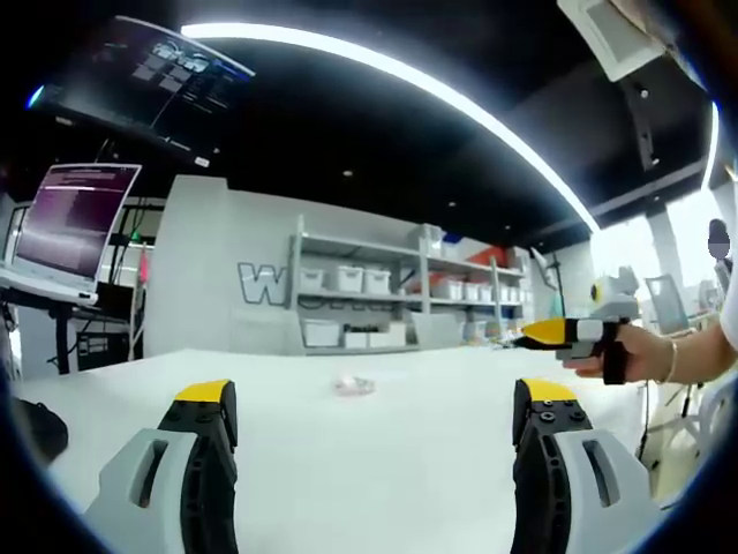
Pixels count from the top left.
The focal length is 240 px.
Prompt: Given 2 m, is the spot at pixel (510, 165) nearer the camera than that? Reply YES or NO.
Response: NO

Prompt: Depth-wise, the spot at pixel (337, 317) or the white table seen at (381, 462): which comes first? Answer in a sentence.
Response: The nearer to the camera, of the spot at pixel (337, 317) and the white table seen at (381, 462), is the white table seen at (381, 462).

Prompt: Find out if the spot at pixel (343, 352) is farther than 5 m from the camera
Reply YES or NO.
Response: NO

Prompt: Tell me the distance from the camera to the spot at pixel (491, 137). Answer in a sentence.
Response: The image puts the spot at pixel (491, 137) at a depth of 2.23 m.

